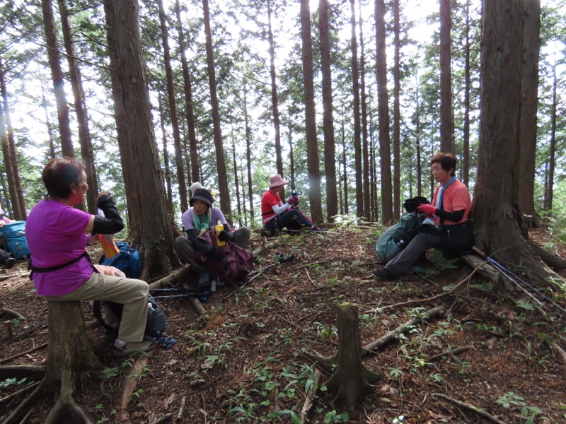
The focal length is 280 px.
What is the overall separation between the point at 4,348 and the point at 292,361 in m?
3.61

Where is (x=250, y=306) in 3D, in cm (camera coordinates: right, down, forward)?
(-46, 132, 396)

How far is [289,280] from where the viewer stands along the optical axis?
462 cm

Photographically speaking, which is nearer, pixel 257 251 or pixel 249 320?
pixel 249 320

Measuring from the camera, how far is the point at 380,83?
1102 centimetres

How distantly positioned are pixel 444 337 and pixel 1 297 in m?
6.89

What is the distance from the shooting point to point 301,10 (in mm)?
9570

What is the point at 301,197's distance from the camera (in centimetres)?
2852

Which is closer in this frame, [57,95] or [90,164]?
[57,95]

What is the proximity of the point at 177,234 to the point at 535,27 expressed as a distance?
947cm

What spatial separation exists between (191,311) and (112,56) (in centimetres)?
426

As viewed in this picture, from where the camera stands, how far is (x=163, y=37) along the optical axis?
12.1 metres

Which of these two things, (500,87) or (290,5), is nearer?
(500,87)

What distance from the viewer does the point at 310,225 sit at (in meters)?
7.48

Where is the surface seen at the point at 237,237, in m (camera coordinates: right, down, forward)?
(-0.86, 0.47, 5.32)

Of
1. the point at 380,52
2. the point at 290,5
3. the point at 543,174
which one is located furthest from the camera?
the point at 543,174

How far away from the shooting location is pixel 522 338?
2.87 metres

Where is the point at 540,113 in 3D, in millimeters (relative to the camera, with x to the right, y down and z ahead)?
(14379, -5518, 15867)

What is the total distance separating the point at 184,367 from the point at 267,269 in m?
2.35

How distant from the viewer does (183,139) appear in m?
19.1

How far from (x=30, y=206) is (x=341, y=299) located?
32608 mm

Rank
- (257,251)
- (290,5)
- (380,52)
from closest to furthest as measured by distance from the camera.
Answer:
1. (257,251)
2. (380,52)
3. (290,5)

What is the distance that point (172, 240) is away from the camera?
16.4ft
